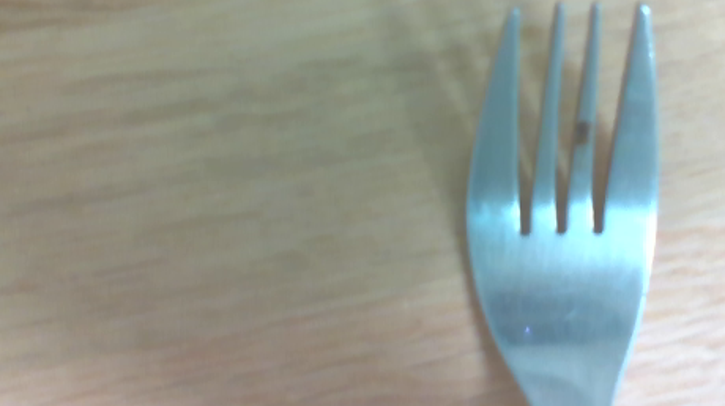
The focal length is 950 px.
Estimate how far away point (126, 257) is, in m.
0.14
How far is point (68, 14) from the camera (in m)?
0.15
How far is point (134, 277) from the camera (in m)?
0.14
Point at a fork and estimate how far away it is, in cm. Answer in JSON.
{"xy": [561, 288], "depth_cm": 14.0}
